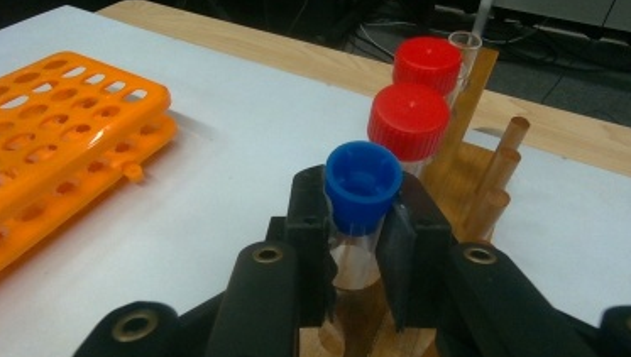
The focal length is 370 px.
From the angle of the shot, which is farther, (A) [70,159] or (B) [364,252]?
(A) [70,159]

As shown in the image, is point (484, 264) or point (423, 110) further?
point (423, 110)

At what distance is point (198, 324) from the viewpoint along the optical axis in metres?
0.063

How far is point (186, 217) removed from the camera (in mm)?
238

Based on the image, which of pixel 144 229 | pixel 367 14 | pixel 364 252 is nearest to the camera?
pixel 364 252

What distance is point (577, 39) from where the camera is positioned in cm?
172.3

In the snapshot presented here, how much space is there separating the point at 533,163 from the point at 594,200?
4.5 centimetres

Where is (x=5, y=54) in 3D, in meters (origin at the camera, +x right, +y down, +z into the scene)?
(-0.333, -0.133, 0.393)

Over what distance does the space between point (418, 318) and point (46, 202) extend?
9.13 inches

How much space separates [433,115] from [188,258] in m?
0.173

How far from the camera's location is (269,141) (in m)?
0.289

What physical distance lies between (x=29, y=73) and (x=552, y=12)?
1.601m

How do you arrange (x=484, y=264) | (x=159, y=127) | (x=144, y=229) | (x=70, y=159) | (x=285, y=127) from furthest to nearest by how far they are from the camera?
(x=285, y=127)
(x=159, y=127)
(x=144, y=229)
(x=70, y=159)
(x=484, y=264)

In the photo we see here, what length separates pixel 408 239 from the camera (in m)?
0.073

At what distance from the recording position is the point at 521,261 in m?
0.212

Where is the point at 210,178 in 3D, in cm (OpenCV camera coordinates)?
(-7.5, 0.0, 26.2)

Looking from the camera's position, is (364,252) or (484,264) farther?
(364,252)

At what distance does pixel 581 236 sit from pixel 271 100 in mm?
250

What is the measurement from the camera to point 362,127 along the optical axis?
0.299 meters

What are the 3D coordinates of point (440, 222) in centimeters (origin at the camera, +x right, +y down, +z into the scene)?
(2.5, 0.9, 7.3)

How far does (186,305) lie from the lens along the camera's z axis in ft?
0.647

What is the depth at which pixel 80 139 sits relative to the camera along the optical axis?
218mm

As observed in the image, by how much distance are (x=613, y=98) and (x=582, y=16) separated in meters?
0.358
